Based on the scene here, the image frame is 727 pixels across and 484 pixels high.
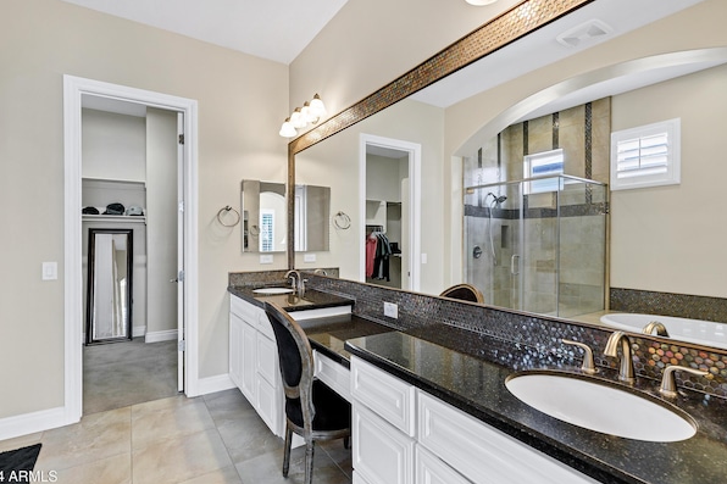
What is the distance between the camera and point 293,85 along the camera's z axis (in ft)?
11.2

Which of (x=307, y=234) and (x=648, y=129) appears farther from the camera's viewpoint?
(x=307, y=234)

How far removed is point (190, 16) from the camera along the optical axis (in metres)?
2.75

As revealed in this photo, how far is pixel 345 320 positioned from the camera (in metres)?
2.29

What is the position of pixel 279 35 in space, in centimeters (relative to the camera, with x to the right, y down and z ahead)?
(-68, -168, 301)

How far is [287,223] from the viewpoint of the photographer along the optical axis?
135 inches

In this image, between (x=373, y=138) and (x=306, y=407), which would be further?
(x=373, y=138)

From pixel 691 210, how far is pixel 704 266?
0.50 feet

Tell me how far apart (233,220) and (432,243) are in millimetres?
1982

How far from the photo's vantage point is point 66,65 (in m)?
2.56

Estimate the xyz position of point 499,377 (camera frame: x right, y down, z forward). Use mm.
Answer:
(420, 419, 1151)

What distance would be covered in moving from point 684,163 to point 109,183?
5714 millimetres

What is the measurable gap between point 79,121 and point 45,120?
0.19m

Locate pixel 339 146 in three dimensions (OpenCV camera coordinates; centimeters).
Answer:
(-17, -69, 270)

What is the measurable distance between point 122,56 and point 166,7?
499 mm

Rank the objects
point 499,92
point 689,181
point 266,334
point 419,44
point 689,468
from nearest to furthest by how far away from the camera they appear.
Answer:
point 689,468 → point 689,181 → point 499,92 → point 419,44 → point 266,334

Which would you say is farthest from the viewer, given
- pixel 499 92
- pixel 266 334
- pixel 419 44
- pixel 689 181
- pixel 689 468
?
pixel 266 334

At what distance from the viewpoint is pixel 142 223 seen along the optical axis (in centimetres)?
484

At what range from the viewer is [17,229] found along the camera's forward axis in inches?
95.3

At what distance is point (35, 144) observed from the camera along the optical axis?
2463 millimetres

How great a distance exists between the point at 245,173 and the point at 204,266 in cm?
88

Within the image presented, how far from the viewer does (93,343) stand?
4414 millimetres

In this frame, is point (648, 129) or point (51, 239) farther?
point (51, 239)
